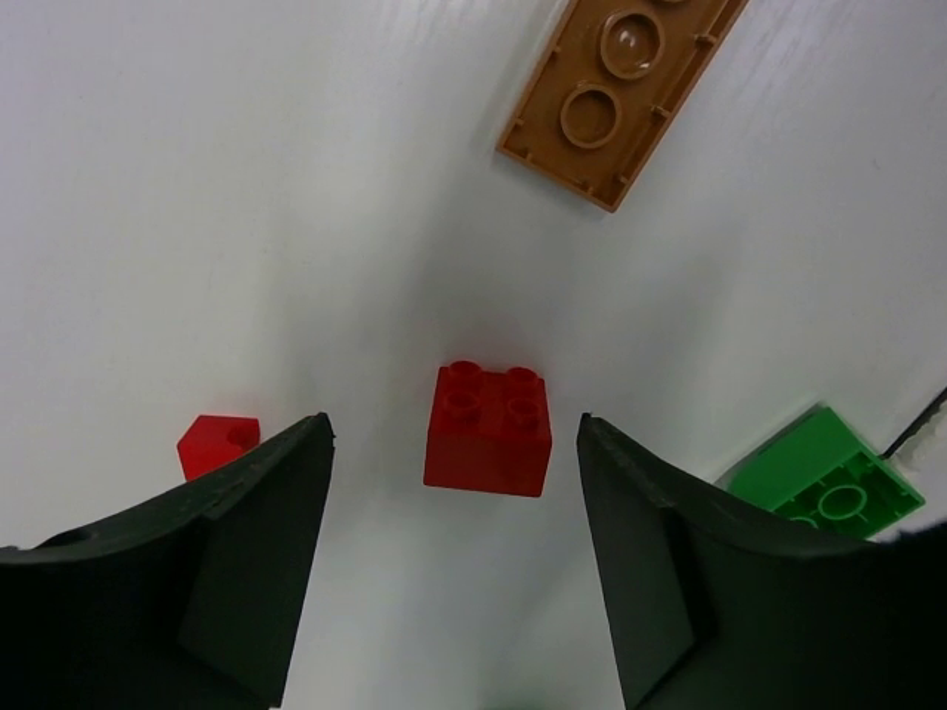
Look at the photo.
If the gripper moved left, as seen from its wrist camera, would that carry it toward the green brick located at 821,482?
A. yes
B. no
=> B.
If a robot used the green brick located at 821,482's position as its estimate of where the smaller red brick located at 216,444 is, which way would that estimate be off in the image, right or left?
A. right
B. left
=> A.
To keep the smaller red brick located at 216,444 in the shot while discarding one half, left or right, which half goes?
A. right
B. left
=> A.
